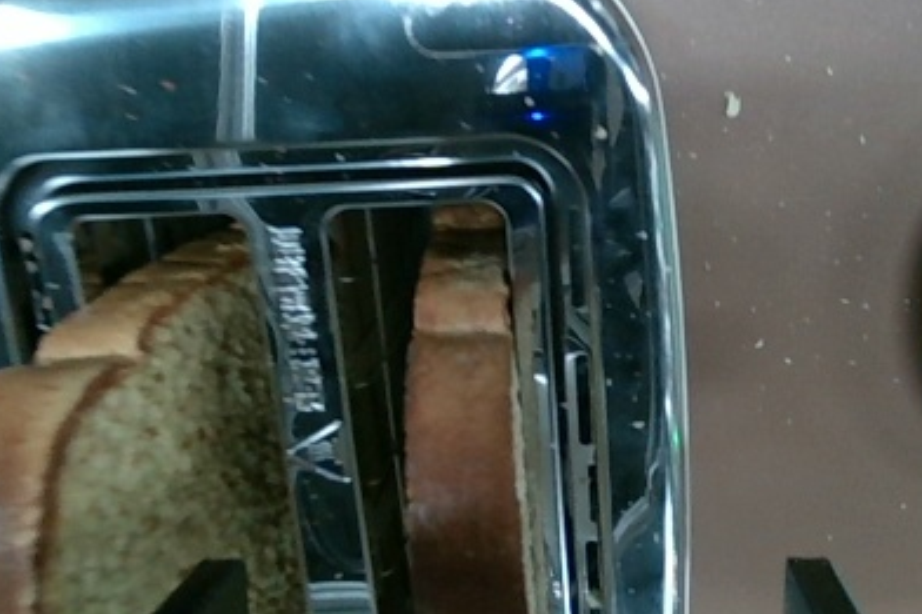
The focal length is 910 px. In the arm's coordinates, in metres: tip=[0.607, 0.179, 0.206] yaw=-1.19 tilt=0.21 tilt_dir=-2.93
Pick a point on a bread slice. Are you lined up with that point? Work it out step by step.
Bread slice: at (462, 509)
Spot straight below the gripper: (519, 578)
Offset right in the picture ≈ -0.008 m
Offset up in the picture ≈ 0.020 m
Picture right, in the arm's axes = (cos(yaw), sin(yaw)) = (cos(-1.19), sin(-1.19)) = (0.372, -0.928)
Picture up, in the arm's axes = (-sin(yaw), cos(yaw)) = (0.928, 0.372)
Move = offset right × picture right + offset up × picture up = -0.008 × (0.372, -0.928) + 0.020 × (0.928, 0.372) = (0.016, 0.015) m
Goal = tip + move = (0.607, 0.179) + (0.016, 0.015) = (0.623, 0.194) m
Distance to move = √(0.016² + 0.015²) = 0.022 m
Lined up (within 0.02 m)? 0.022 ≥ 0.02, so no
